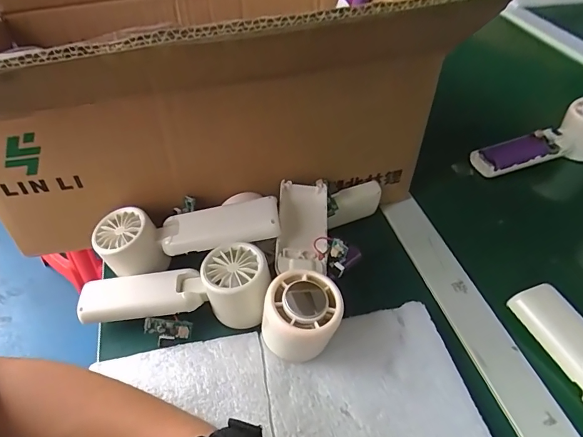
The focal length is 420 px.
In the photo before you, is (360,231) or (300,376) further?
(360,231)

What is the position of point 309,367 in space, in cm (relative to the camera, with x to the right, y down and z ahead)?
(1.4, 11.7, 32.2)

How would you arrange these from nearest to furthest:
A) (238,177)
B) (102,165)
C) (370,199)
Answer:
(102,165), (238,177), (370,199)

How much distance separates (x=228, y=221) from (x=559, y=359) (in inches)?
11.28

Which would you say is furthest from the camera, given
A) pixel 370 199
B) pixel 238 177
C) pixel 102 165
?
pixel 370 199

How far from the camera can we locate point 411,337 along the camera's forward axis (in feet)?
1.115

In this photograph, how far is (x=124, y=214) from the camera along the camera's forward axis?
1.213 ft

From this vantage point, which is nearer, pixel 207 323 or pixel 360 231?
pixel 207 323

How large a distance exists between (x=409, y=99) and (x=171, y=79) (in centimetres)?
20.7

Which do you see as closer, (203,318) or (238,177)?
(203,318)

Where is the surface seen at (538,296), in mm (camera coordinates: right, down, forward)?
(205, 67, 374)

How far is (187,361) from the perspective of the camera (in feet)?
1.044

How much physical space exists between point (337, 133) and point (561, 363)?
0.851 feet

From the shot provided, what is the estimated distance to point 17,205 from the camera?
0.353 metres

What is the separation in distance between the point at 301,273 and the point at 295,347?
5.5 centimetres

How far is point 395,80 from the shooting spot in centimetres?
37.5

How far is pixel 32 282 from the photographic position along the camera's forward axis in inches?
49.11

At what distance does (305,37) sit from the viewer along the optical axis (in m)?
0.257

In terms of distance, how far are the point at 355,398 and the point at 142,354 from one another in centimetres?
17.1

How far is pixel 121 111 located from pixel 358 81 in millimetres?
191

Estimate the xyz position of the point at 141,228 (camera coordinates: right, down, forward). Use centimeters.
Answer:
(-13.2, 0.9, 35.5)

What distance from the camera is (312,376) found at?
1.038 ft

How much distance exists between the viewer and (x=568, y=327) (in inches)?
14.01
